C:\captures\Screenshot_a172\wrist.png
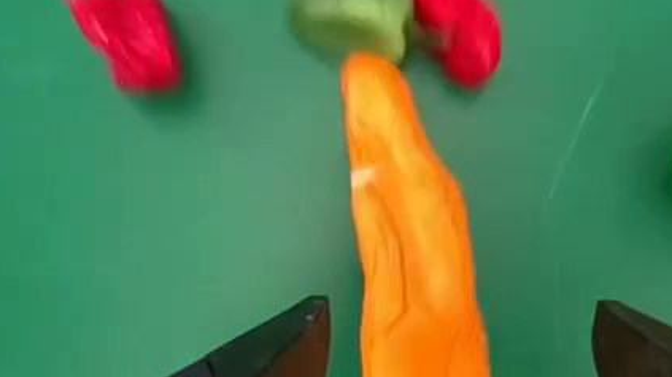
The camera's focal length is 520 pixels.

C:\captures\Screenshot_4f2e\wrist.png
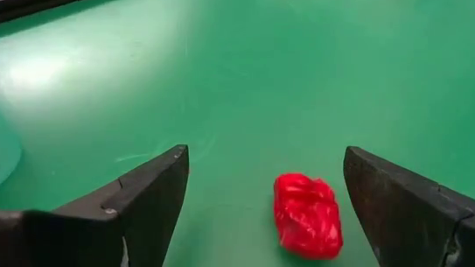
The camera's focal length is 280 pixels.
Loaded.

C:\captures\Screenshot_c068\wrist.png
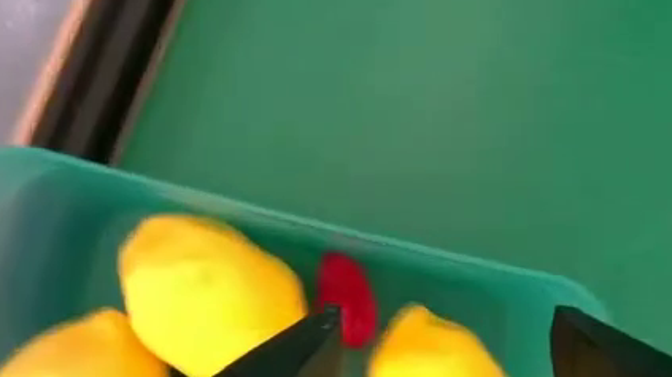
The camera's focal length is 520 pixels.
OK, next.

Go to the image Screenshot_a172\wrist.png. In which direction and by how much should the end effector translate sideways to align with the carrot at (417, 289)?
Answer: Left by 7 mm
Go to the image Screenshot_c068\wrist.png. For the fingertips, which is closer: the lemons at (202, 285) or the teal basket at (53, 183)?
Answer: The lemons
